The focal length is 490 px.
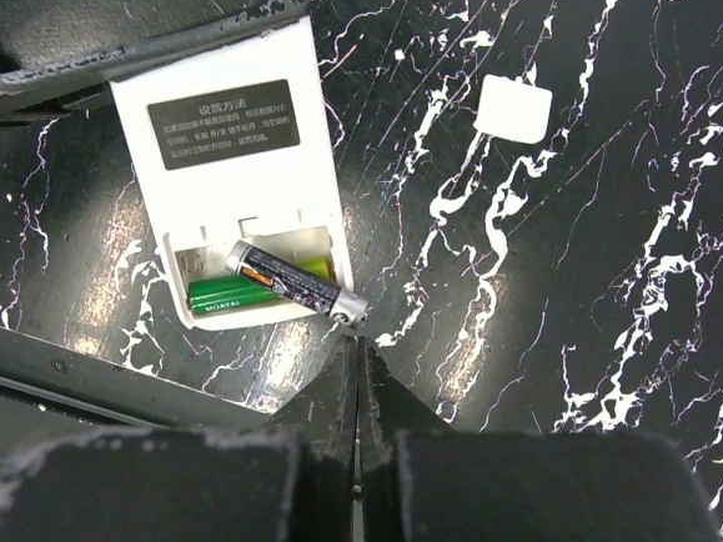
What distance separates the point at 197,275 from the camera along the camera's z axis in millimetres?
148

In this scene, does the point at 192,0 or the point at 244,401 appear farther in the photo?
the point at 244,401

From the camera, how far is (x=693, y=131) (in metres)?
0.350

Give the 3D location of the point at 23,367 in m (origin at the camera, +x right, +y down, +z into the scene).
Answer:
(-0.224, 0.064, 0.320)

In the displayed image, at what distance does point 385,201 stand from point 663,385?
266 mm

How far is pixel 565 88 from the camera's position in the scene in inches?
13.14

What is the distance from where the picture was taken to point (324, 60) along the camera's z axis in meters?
0.312

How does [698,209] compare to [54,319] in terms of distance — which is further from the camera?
[698,209]

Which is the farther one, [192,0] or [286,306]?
[286,306]

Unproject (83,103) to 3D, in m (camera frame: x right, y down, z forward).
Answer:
(-0.082, -0.049, 0.144)

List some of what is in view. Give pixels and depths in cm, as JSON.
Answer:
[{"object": "table", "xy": [609, 295], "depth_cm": 36.1}, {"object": "remote control", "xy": [229, 170], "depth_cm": 13.2}]

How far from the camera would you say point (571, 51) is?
0.331 m

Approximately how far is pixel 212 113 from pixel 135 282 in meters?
0.224

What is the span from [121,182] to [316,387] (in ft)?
0.857

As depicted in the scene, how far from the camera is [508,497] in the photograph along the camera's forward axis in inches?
1.22

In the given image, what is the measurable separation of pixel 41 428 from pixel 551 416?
1.191 ft

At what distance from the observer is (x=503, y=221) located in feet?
1.123

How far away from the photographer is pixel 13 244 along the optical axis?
0.304 metres
